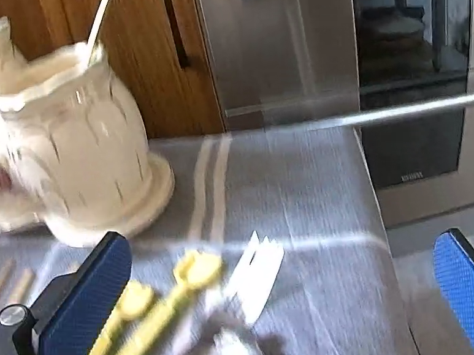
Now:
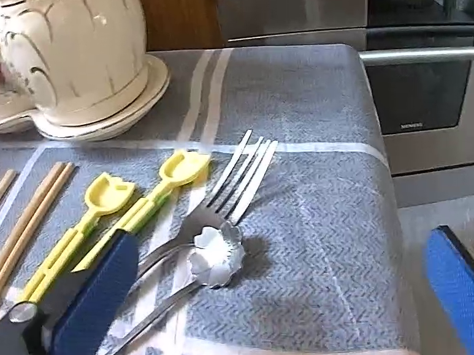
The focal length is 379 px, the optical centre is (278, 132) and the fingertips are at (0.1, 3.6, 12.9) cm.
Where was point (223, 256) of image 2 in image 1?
out of view
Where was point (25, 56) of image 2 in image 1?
[33, 172]
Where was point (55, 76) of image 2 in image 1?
[64, 188]
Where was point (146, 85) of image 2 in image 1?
[151, 188]
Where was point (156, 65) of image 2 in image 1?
[159, 164]
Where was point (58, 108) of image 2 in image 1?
[69, 215]
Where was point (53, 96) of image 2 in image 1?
[63, 205]
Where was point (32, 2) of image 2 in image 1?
[34, 118]
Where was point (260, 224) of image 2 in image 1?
[274, 323]
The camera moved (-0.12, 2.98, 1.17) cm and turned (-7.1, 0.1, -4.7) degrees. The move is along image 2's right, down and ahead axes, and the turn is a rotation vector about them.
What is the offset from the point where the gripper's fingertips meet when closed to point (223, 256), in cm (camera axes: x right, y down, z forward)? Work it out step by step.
Match in image 1: out of view, so can't triangulate
Estimated depth ≈ 14.6 cm
Right of the camera ≈ -2.2 cm
Down from the camera ≈ 5.0 cm
Offset = (right, down, depth) - fingertips = (-2.2, 5.0, 14.6) - (0.1, 3.6, 12.9) = (-2.3, 1.4, 1.7) cm
Between the fingers? maybe
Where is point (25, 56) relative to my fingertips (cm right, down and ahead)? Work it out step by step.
Match in image 1: (33, 172)
Lens distortion: too large to triangulate
Estimated depth ≈ 16.7 cm
Right of the camera ≈ -13.6 cm
Down from the camera ≈ -4.1 cm
Offset = (right, down, depth) - fingertips = (-13.6, -4.1, 16.7) - (0.1, 3.6, 12.9) = (-13.7, -7.7, 3.8) cm
Between the fingers? no
